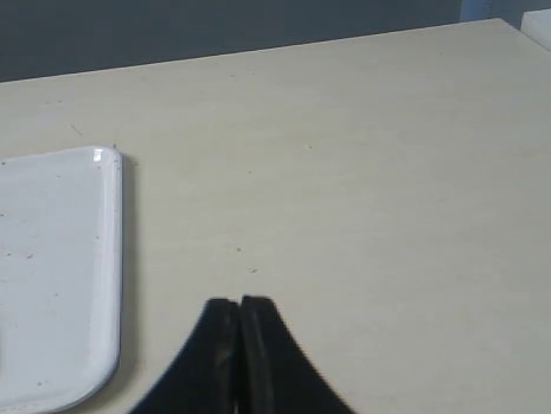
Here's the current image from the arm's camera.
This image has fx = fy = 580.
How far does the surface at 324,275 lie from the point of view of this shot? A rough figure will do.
37 cm
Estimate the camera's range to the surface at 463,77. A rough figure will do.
57 cm
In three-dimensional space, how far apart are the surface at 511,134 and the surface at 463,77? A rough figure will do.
11 cm
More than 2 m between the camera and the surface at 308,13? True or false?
False
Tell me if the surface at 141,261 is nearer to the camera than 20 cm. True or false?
False
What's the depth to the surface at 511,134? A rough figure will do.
48 cm
